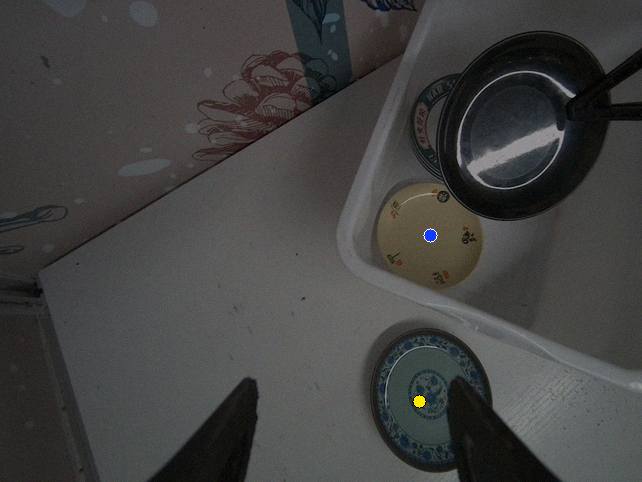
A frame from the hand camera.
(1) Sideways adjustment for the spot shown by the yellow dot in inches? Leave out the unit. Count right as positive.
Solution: +3.6
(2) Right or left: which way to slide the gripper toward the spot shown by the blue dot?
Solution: right
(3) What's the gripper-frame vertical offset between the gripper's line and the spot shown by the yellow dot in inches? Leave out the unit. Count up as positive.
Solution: -9.9
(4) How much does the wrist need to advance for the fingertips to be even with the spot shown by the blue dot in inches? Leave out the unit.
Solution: 11.8
